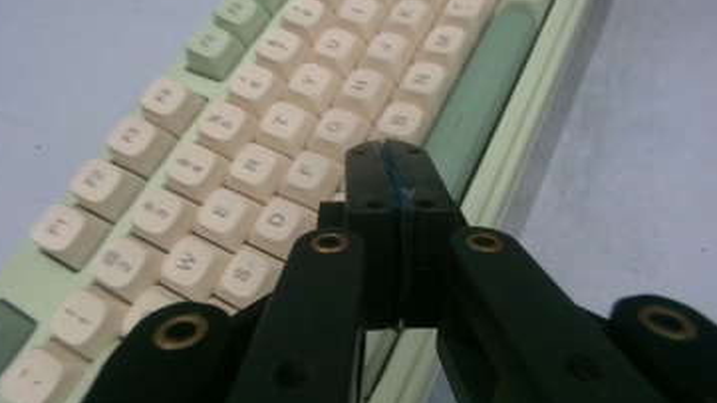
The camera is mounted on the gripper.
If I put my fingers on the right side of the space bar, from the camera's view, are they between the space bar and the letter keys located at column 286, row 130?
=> no
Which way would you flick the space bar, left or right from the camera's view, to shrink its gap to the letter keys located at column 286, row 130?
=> left
